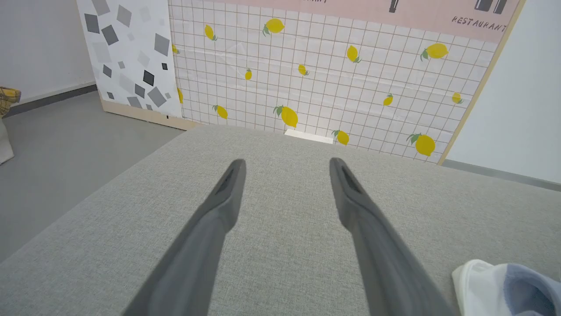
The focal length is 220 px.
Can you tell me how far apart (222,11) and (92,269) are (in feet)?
3.037

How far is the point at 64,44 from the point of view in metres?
1.266

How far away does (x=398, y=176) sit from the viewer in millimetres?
367

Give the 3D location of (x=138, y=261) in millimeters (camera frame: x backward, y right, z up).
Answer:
(-206, -141, -111)

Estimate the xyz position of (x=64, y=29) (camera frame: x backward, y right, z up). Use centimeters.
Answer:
(-123.6, -133.1, 74.4)

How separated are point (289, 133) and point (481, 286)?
0.836m

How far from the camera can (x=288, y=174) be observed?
0.338 metres

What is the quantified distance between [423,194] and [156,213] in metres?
0.381

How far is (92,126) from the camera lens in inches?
45.34

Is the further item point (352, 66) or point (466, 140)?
point (466, 140)

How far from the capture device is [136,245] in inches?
8.72

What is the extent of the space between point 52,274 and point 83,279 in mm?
36

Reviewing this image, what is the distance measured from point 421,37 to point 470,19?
15.3cm

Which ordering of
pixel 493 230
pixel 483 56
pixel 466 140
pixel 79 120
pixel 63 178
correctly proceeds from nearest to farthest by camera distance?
pixel 493 230, pixel 483 56, pixel 63 178, pixel 466 140, pixel 79 120

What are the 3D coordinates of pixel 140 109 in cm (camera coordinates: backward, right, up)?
(-118.6, -78.6, 22.5)

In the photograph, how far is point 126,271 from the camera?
198mm

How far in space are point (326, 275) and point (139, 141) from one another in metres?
1.158

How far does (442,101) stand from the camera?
801mm

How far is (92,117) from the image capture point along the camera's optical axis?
1.237 metres

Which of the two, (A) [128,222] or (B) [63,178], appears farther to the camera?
(B) [63,178]

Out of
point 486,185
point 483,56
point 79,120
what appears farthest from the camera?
point 79,120

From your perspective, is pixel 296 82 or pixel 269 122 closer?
pixel 296 82

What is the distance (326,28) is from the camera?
784 millimetres
